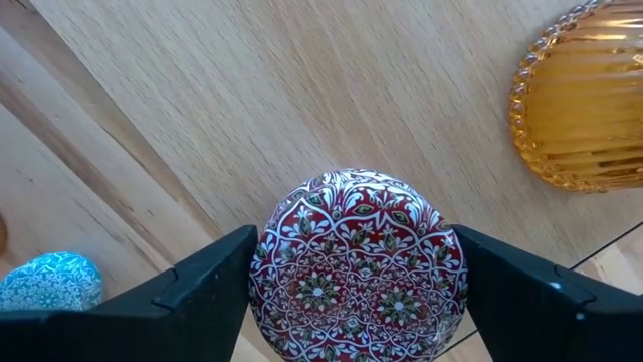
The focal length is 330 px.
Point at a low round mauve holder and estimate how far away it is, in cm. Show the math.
Position in the image: (358, 270)
Edge pixels: (251, 265), (465, 265)
Size in the image = 465 - 251 = 214 px
Actual size ~ 5.7 cm
Depth = focal length * actual size / size in the image = 330 * 5.7 / 214 = 8.8 cm
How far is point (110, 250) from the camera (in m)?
0.274
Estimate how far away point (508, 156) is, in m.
0.120
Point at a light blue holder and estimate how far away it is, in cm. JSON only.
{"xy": [56, 282], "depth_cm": 24.5}
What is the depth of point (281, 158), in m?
0.118
